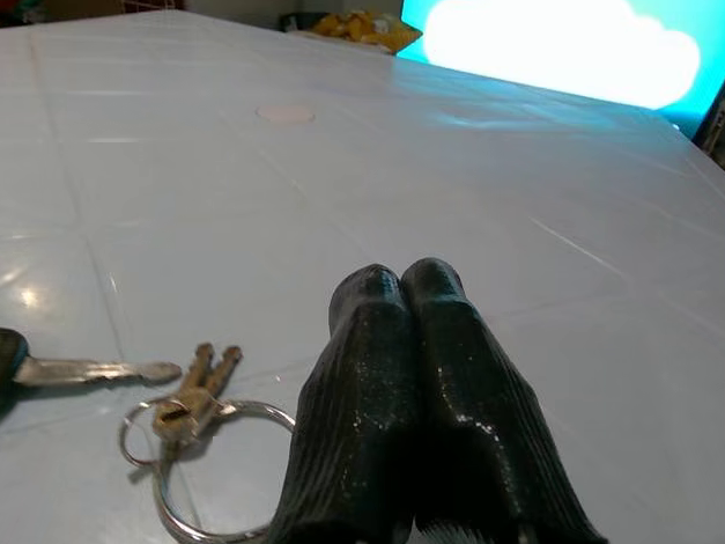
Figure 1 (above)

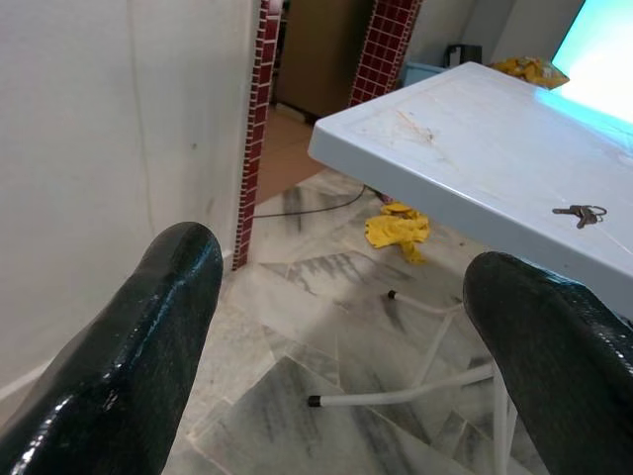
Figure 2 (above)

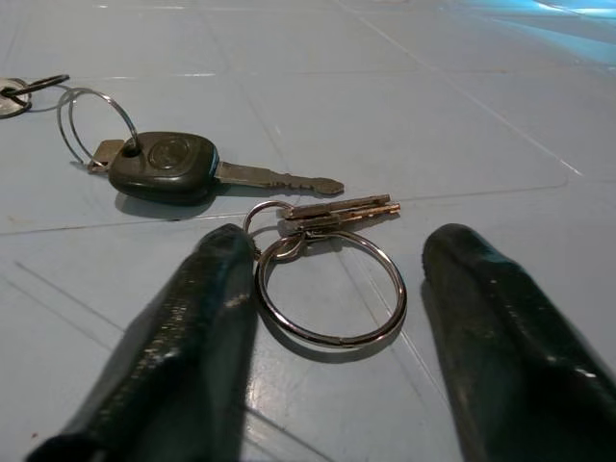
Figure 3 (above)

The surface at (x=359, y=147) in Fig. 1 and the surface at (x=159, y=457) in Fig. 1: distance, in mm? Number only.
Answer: 279
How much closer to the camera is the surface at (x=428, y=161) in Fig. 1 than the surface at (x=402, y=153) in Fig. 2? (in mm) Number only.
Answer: 118
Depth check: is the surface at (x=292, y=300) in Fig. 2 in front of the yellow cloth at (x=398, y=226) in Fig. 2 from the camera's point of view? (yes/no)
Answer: Yes.
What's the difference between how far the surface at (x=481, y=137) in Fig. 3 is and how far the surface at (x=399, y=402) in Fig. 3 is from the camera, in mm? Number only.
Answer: 102
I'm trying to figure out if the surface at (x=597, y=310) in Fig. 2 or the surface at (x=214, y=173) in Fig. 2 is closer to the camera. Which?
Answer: surface at (x=597, y=310) in Fig. 2
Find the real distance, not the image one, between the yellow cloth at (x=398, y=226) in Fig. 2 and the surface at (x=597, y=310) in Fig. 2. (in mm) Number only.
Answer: 1526
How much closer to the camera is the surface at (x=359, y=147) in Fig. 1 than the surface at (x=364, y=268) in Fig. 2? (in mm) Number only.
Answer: 1051
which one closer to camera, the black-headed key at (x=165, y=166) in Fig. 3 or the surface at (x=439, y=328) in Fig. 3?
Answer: surface at (x=439, y=328) in Fig. 3
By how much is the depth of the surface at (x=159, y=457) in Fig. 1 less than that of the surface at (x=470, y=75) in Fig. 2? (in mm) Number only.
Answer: 783
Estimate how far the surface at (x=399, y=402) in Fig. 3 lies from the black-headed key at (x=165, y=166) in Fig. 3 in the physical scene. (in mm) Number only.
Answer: 103
